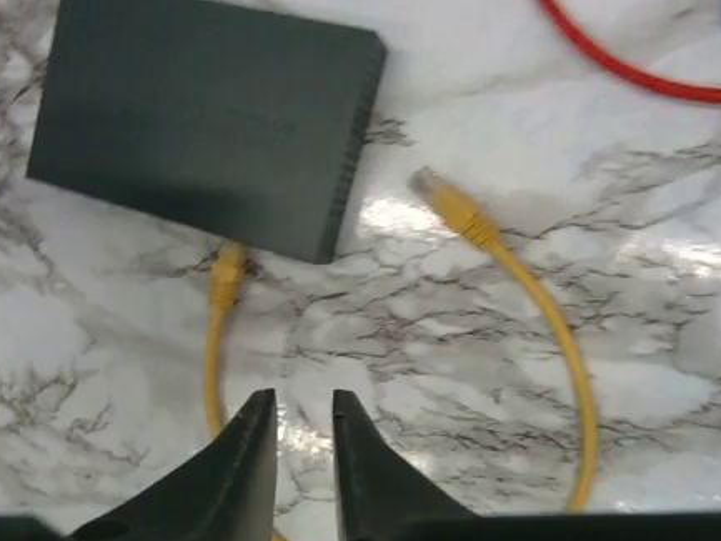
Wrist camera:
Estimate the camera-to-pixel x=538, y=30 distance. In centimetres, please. 28.2cm
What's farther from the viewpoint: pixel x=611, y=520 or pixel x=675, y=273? Pixel x=675, y=273
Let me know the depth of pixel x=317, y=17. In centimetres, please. 30.7cm
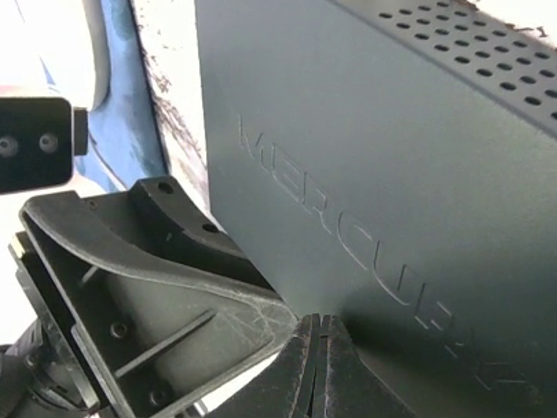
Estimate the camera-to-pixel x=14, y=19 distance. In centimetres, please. 55.3cm
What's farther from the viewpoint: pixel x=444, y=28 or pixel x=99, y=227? Pixel x=99, y=227
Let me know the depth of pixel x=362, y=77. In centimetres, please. 10.5cm
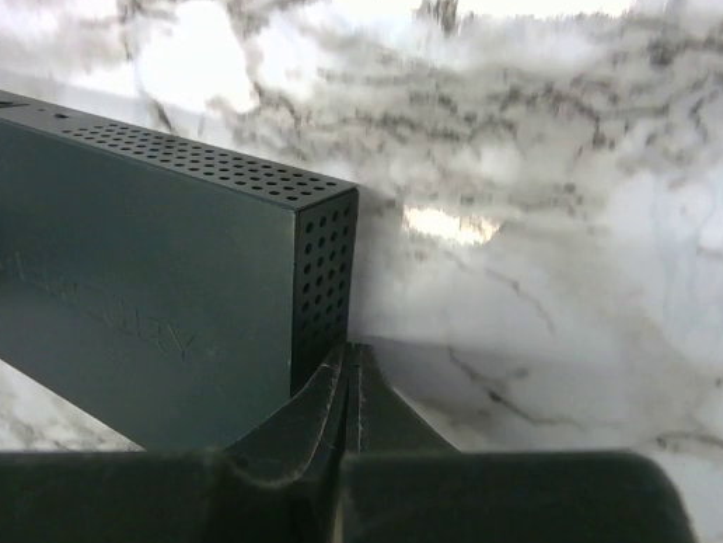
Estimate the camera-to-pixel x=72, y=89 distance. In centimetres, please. 18.1cm
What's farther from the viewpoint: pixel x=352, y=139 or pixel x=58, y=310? Pixel x=58, y=310
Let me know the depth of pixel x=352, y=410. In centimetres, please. 9.8cm
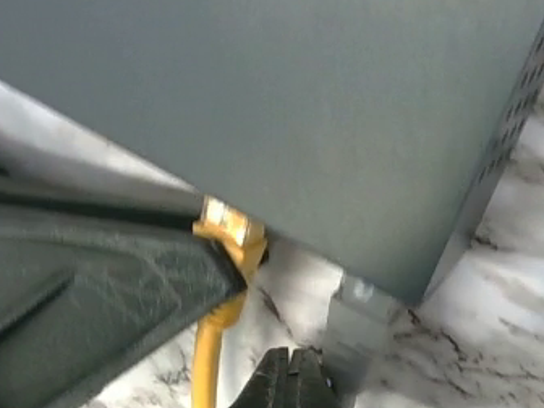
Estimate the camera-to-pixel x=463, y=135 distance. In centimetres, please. 8.8cm
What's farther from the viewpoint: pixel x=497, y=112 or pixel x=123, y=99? Pixel x=123, y=99
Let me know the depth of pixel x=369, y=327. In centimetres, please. 11.7cm
